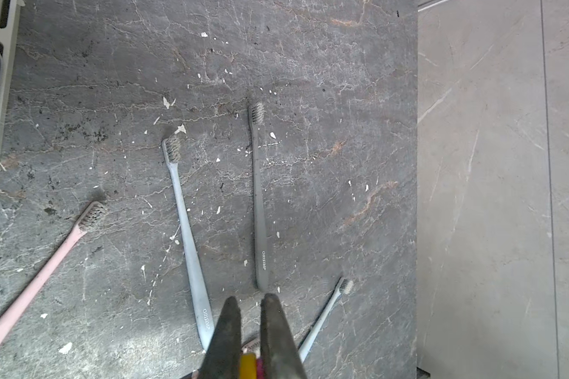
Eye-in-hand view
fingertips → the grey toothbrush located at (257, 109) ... 219 millimeters
